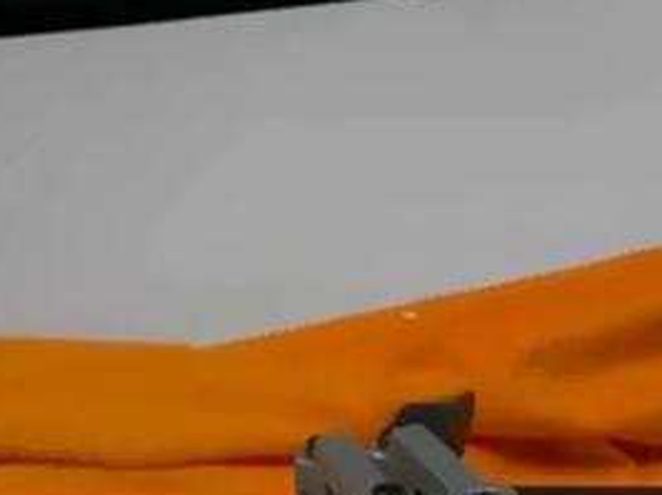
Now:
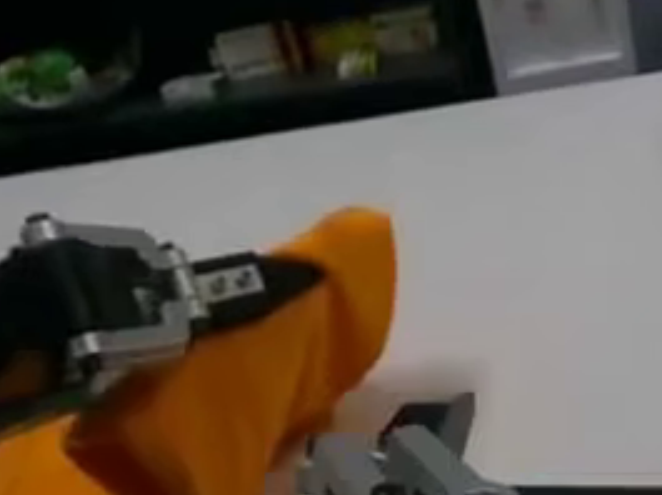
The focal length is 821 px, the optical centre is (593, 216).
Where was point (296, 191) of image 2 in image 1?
[374, 61]
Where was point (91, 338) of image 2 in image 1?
moved
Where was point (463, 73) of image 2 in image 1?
out of view
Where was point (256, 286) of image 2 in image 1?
moved
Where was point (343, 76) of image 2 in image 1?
out of view
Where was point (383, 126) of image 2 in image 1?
out of view
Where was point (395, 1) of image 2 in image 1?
out of view
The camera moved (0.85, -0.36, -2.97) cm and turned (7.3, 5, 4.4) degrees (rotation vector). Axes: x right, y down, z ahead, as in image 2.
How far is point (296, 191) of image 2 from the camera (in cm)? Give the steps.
In image 1: (374, 61)
Lens distortion: small
With the camera's turn undone = (374, 61) rotated by (-7.3, -5, -4.4) degrees = (292, 185)
Disparity in y = 185 - 191 = -6 px, too small to triangulate
Estimated depth: about 62.5 cm
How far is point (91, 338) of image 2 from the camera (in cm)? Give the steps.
In image 1: it moved, so can't triangulate
Estimated depth: about 21.3 cm
